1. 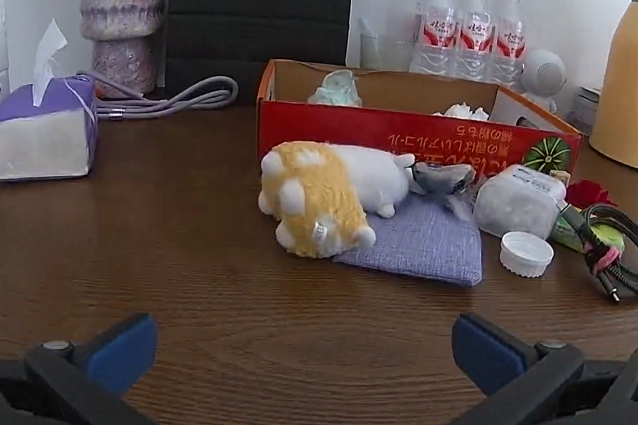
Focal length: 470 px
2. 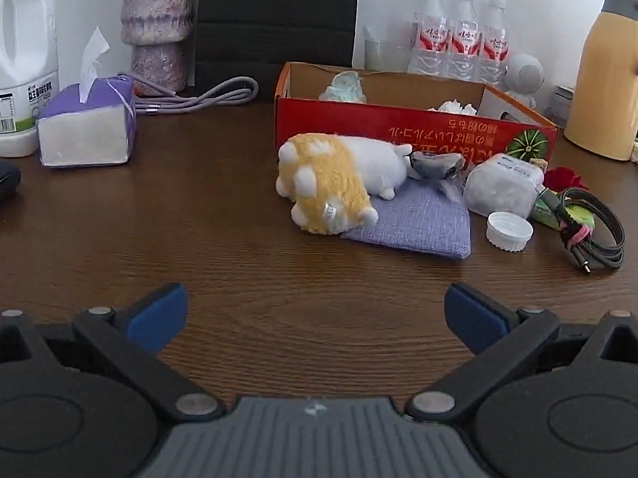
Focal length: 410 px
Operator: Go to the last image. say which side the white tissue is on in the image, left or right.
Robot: Left
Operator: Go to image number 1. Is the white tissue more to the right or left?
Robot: Left
